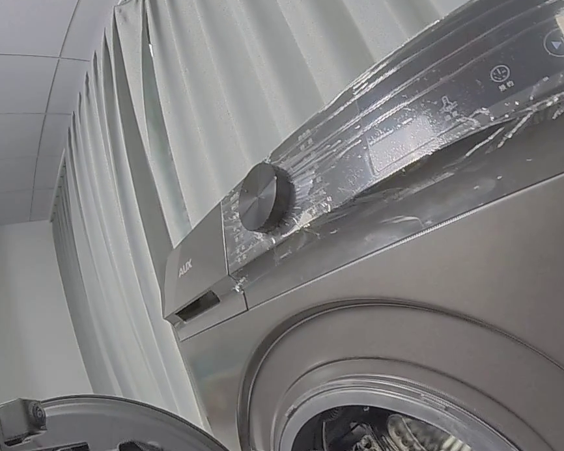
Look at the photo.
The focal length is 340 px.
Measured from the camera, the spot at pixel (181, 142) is 143 centimetres away.
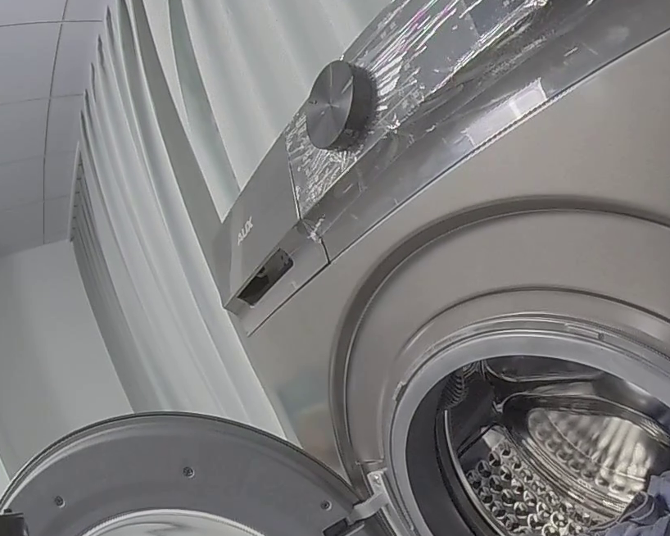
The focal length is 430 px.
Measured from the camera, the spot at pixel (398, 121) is 25 centimetres away.
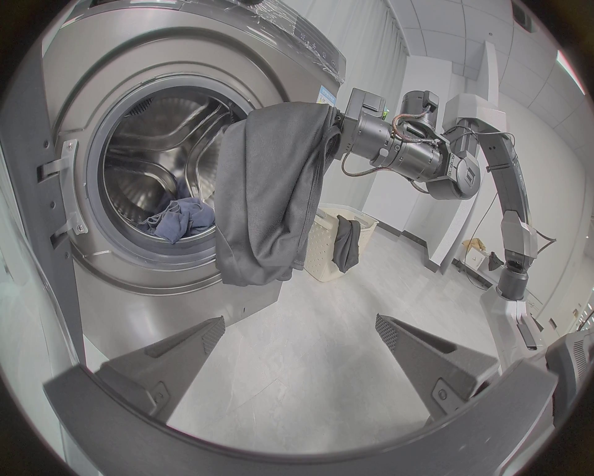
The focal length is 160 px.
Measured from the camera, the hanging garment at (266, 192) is 19 centimetres away.
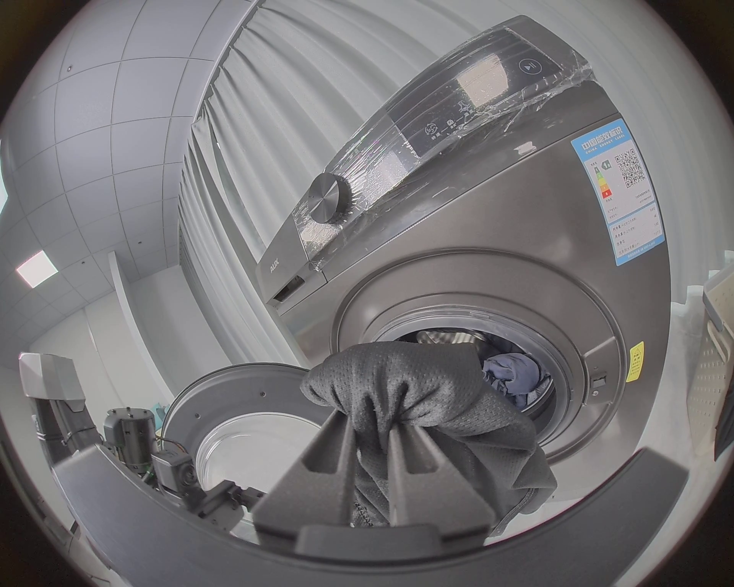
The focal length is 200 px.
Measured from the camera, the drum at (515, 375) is 34 centimetres away.
